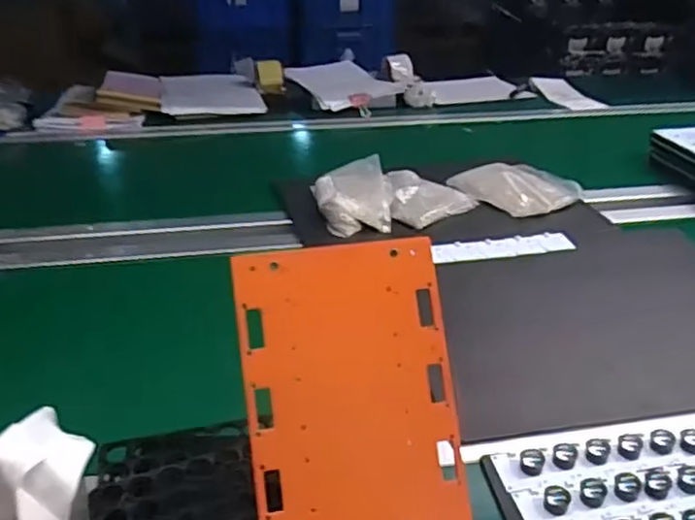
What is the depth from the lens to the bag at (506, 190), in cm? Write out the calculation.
Edge pixels: (446, 181), (582, 194)
Real span across the line of sight ~ 23.4 cm
Span in the image = sqrt((582 - 446)**2 + (194 - 181)**2) = 137 px
Focal length ~ 660 px
Distance = focal length * real span / span in the image = 660 * 23.4 / 137 = 112.7 cm
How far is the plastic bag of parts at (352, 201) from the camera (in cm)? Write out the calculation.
Edge pixels: (357, 159), (385, 233)
Real span across the line of sight ~ 12.8 cm
Span in the image = sqrt((385 - 357)**2 + (233 - 159)**2) = 79 px
Distance = focal length * real span / span in the image = 660 * 12.8 / 79 = 106.9 cm
